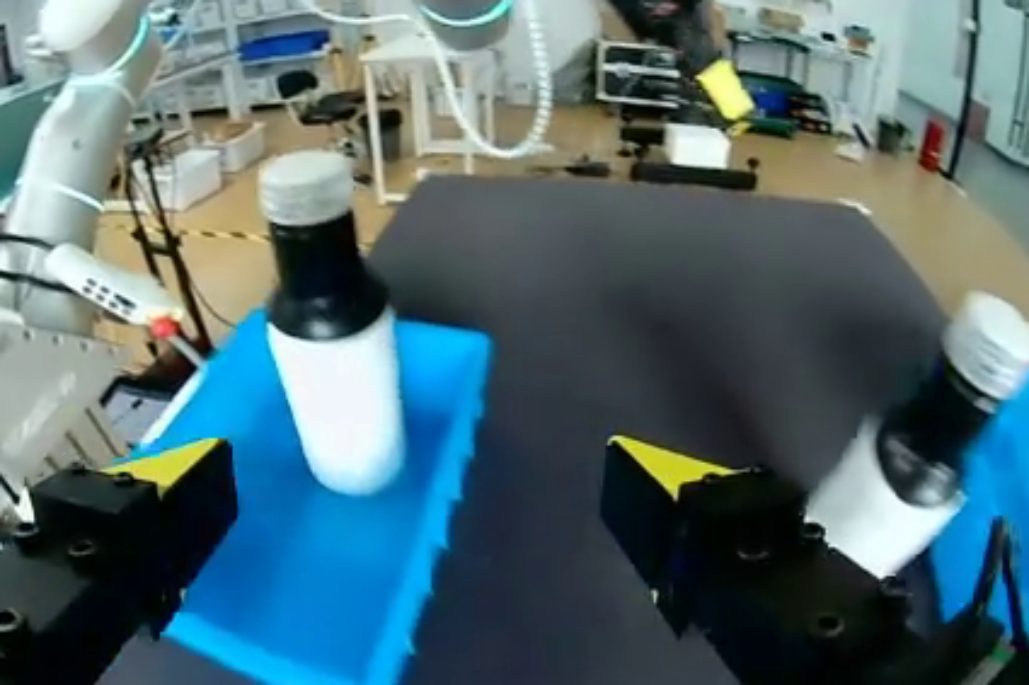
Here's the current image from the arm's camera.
Edge to edge, the bottle near [328, 313] spans 5.8 cm.
Relative to the camera, the blue bin near [306, 603] sits at a depth of 22.5 cm.
